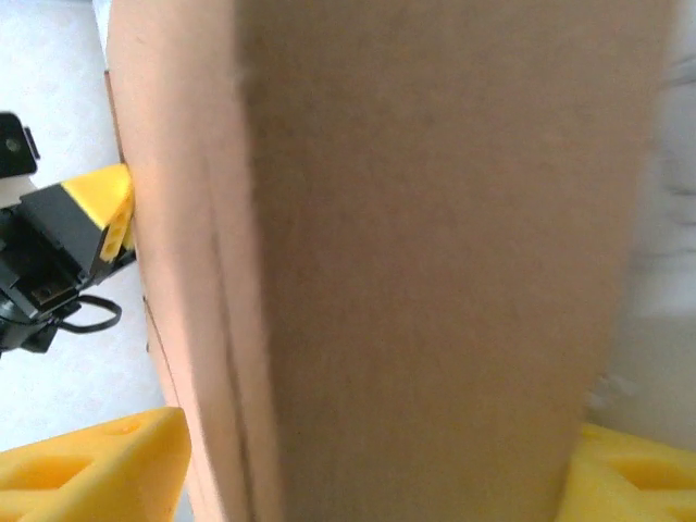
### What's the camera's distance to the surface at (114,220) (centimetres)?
25.4

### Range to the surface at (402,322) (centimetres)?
5.6

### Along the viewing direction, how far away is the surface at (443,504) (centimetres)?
6.7

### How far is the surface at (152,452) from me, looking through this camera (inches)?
3.1

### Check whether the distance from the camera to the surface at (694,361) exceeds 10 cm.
No

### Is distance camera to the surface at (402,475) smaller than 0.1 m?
Yes

